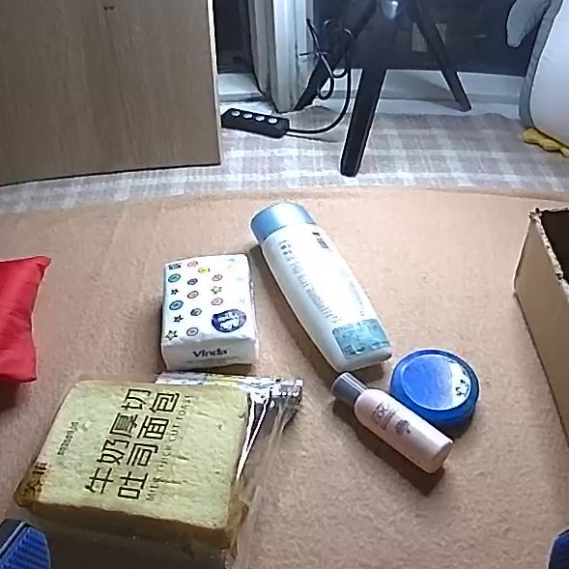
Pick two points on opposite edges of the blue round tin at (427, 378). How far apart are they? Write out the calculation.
Physical size ≈ 5.1 cm
Edge pixels: (400, 359), (475, 412)
Size in pixels = √((475 - 400)² + (412 - 359)²) = 92 px
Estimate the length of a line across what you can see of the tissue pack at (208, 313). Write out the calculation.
Physical size ≈ 5.5 cm
Edge pixels: (160, 313), (255, 313)
Size in pixels = 255 - 160 = 95 px
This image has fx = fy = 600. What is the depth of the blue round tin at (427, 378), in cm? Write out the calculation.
Depth = focal length · physical size / size in pixels = 600 · 5.1 / 92 = 33.3 cm
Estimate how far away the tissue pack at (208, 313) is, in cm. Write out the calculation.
Depth = focal length · physical size / size in pixels = 600 · 5.5 / 95 = 34.7 cm
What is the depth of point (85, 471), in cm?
26.4
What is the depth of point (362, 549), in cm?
27.1
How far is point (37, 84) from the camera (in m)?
0.445
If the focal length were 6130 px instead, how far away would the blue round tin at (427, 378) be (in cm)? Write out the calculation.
Depth = focal length · physical size / size in pixels = 6130 · 5.1 / 92 = 339.8 cm
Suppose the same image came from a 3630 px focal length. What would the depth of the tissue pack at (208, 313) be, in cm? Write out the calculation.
Depth = focal length · physical size / size in pixels = 3630 · 5.5 / 95 = 210.2 cm
